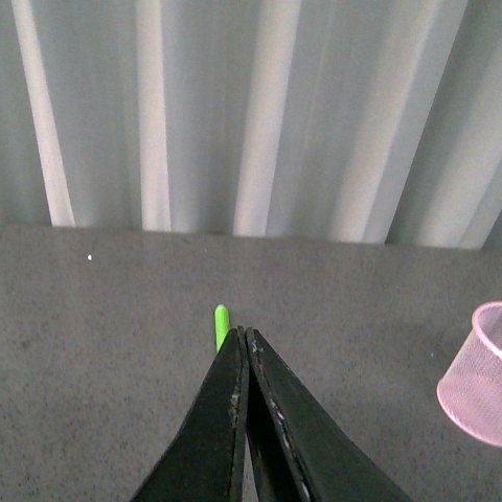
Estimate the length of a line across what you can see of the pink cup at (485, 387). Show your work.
Physical span ≈ 12.5 cm
Edges: (485, 303), (485, 441)
Apparent span = 441 − 303 = 138 px
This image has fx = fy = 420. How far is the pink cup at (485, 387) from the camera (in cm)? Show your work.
Depth = focal length × physical span ÷ apparent span = 420 × 12.5 ÷ 138 = 38.0 cm
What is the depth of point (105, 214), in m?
0.689
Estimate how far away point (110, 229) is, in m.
0.663
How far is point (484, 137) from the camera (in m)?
0.564
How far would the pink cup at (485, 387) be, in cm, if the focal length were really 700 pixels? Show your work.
Depth = focal length × physical span ÷ apparent span = 700 × 12.5 ÷ 138 = 63.4 cm
